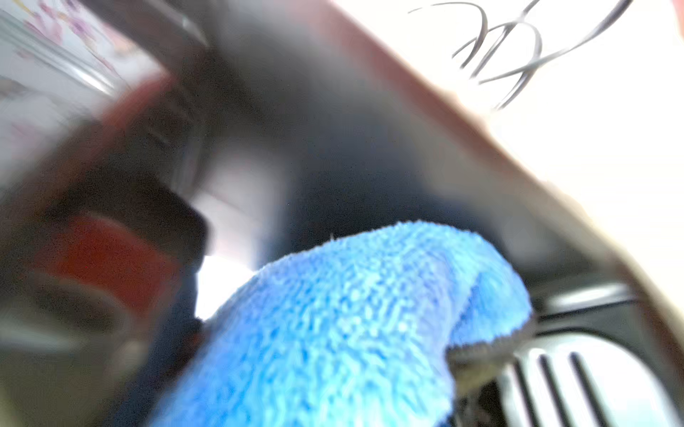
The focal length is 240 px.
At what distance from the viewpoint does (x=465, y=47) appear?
0.799ft

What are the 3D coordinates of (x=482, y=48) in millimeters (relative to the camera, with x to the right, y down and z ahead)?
(137, -134, 220)

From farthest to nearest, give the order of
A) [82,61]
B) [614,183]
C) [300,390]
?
[614,183]
[82,61]
[300,390]

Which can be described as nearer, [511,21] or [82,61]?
[82,61]

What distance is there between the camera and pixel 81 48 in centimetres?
8.2

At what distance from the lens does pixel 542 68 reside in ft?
0.521

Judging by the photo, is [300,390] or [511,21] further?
[511,21]

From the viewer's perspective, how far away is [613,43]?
0.129 meters

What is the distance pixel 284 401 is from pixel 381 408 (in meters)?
0.018

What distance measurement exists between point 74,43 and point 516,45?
263mm

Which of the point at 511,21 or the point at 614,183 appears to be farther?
the point at 511,21

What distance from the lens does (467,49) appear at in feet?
0.779

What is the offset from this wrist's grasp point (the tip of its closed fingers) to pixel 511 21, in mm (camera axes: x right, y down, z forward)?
(151, -196, 107)

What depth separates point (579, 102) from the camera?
0.430 feet

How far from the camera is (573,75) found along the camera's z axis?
0.459 feet

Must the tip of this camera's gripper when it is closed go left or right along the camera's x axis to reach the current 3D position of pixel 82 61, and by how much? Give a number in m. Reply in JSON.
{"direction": "left", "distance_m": 0.089}

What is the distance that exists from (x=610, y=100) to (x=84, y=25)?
223 mm

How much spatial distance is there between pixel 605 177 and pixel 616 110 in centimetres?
3.5

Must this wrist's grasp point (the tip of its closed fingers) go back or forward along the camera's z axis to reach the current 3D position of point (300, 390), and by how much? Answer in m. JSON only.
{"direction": "back", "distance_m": 0.051}

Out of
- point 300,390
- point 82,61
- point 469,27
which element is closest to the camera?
point 300,390

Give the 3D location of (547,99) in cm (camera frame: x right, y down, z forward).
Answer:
(13.2, -6.0, 14.7)

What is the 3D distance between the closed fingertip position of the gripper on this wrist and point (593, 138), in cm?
15.4

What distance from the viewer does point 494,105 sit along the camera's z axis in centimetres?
17.8

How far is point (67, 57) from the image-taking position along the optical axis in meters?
0.084

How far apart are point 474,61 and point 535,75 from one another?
76 millimetres

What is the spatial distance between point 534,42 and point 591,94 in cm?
6.9

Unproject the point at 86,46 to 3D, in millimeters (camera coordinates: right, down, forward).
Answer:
(-84, -50, 81)
